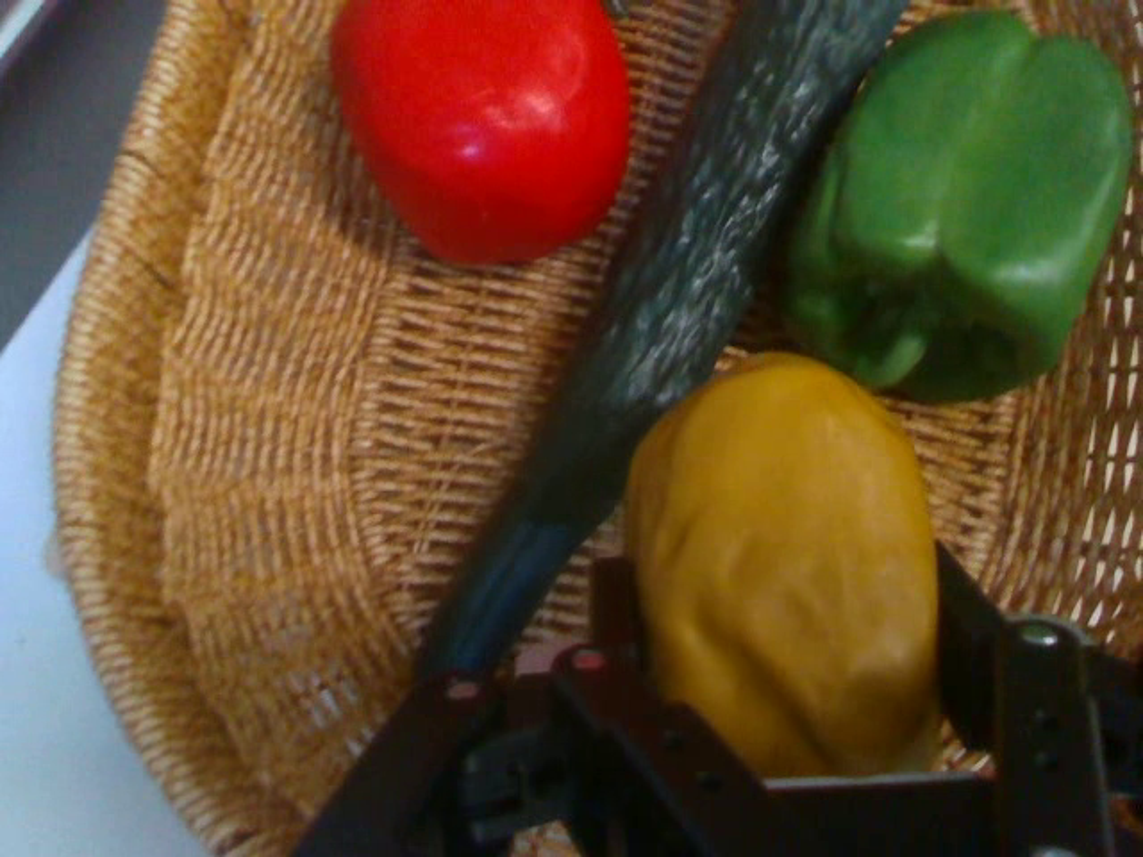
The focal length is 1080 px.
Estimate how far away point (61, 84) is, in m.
0.316
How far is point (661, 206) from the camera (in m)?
0.257
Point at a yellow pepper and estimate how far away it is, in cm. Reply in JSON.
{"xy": [786, 556], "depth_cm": 15.9}
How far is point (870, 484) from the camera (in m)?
0.163
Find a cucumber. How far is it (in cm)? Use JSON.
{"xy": [697, 288], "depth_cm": 25.2}
